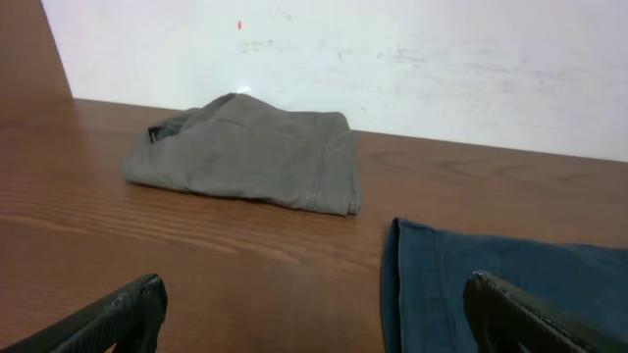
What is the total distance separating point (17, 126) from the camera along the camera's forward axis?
514mm

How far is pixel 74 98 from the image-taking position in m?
0.62

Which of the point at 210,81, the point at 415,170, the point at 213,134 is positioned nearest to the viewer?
the point at 213,134

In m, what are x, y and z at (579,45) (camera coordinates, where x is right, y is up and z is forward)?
(0.413, 0.207, 0.495)

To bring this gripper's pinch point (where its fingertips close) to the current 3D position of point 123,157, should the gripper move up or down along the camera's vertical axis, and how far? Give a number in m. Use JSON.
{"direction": "up", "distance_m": 0.062}

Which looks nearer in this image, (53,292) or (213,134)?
(53,292)

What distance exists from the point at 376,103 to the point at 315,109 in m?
0.11

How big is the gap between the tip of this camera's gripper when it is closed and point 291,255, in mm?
239

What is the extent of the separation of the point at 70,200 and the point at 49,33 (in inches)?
14.94

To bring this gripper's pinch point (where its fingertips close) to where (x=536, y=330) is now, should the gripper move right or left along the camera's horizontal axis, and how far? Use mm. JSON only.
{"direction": "right", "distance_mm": 47}

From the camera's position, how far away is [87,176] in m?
0.41

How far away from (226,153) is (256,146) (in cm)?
4.6

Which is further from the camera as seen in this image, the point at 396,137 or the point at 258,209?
the point at 396,137

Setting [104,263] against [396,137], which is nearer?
[104,263]

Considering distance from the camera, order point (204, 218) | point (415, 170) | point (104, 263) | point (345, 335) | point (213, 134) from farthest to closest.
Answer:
point (415, 170) → point (213, 134) → point (204, 218) → point (104, 263) → point (345, 335)

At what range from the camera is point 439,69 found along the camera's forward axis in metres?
0.53

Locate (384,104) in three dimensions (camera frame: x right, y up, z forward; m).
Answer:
(0.122, 0.131, 0.573)

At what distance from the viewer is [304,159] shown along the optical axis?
17.10 inches

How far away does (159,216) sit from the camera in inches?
14.24

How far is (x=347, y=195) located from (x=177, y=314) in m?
0.22

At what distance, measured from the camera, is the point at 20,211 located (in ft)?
1.15

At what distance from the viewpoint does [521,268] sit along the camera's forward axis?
317 millimetres

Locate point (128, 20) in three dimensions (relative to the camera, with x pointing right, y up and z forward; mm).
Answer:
(-320, 268, 537)

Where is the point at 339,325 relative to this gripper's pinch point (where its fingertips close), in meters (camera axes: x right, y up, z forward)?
(0.020, -0.091, 0.172)

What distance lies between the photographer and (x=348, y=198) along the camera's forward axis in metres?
0.39

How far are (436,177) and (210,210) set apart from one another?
32.8 cm

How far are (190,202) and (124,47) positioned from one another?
367mm
